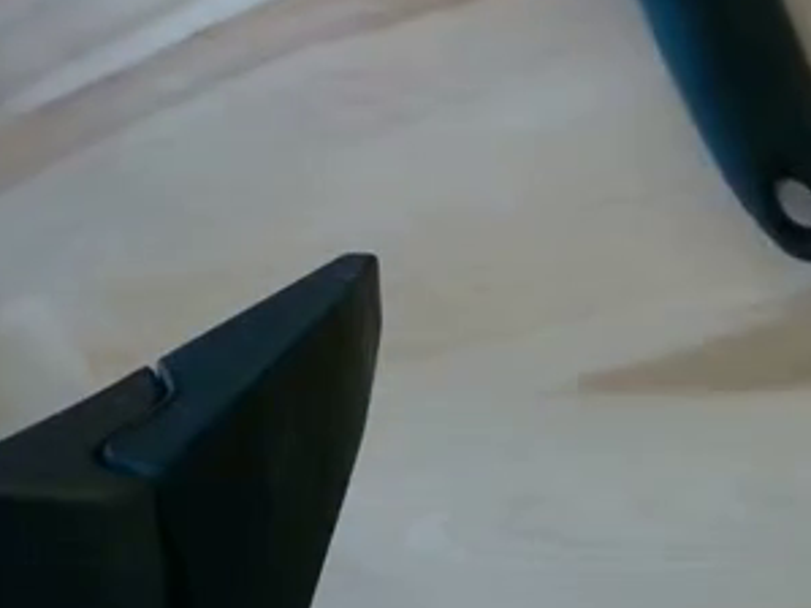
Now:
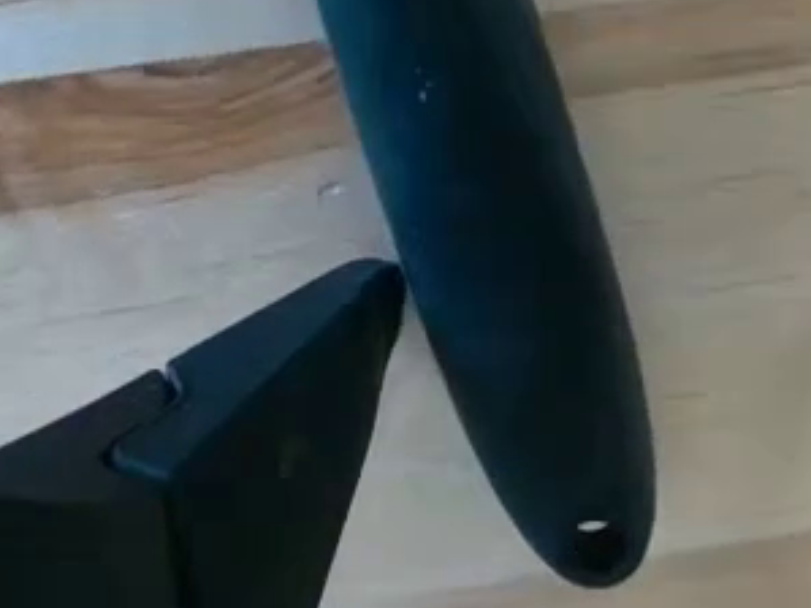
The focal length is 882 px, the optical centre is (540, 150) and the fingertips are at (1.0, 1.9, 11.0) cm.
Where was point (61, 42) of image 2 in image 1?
out of view
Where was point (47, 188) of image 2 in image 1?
out of view
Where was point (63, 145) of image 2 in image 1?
out of view
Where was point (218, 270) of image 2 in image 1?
[579, 18]
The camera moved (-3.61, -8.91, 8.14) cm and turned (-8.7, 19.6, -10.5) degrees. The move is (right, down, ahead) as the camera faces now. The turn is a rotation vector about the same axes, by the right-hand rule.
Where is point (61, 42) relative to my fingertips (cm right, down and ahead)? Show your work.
Match in image 1: out of view, so can't triangulate
Depth ~ 10.1 cm
Right of the camera = (x - centre x) * depth / focal length = (61 - 540) * 10.1 / 882 = -5.5 cm
Down from the camera = (y - centre y) * depth / focal length = (42 - 150) * 10.1 / 882 = -1.2 cm
From the fingertips = (right, down, depth) - fingertips = (-5.5, -1.2, 10.1) - (1.0, 1.9, 11.0) = (-6.5, -3.1, -0.9) cm
Between the fingers? no
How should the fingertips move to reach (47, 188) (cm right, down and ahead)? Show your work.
Match in image 1: out of view, so can't triangulate
Depth ~ 10.7 cm
Right of the camera = (x - centre x) * depth / focal length = (47 - 540) * 10.7 / 882 = -6.0 cm
Down from the camera = (y - centre y) * depth / focal length = (188 - 150) * 10.7 / 882 = 0.5 cm
From the fingertips = (right, down, depth) - fingertips = (-6.0, 0.5, 10.7) - (1.0, 1.9, 11.0) = (-7.0, -1.4, -0.3) cm
Between the fingers? no
